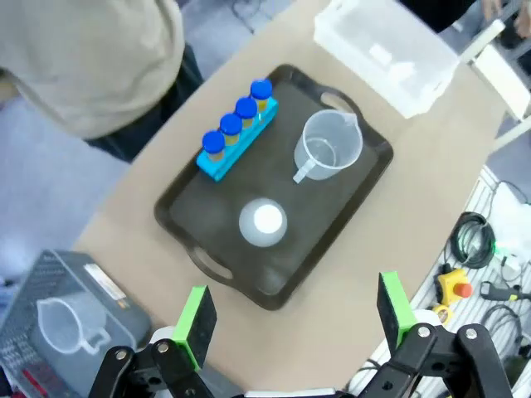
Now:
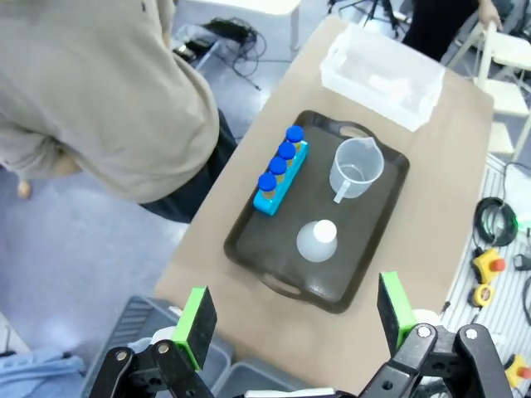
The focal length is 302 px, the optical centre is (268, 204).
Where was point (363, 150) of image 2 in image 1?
[341, 126]
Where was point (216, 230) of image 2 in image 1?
[151, 186]
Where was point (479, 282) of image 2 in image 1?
[439, 301]
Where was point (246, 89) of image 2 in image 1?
[241, 31]
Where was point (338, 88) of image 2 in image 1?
[331, 48]
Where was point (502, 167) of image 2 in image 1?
[494, 183]
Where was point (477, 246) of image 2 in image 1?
[446, 262]
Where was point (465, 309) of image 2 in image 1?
hidden
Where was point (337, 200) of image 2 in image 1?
[297, 179]
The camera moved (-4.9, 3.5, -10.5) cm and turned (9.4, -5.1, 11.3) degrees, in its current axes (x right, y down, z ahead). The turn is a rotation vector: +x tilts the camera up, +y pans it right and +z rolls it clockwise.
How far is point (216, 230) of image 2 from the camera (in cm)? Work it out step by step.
Match in image 1: (151, 186)
Lens distortion: too large to triangulate
Depth ≈ 65.0 cm
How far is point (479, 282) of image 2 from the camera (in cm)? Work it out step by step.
Match in image 1: (439, 301)
Lens distortion: too large to triangulate
Depth ≈ 69.9 cm
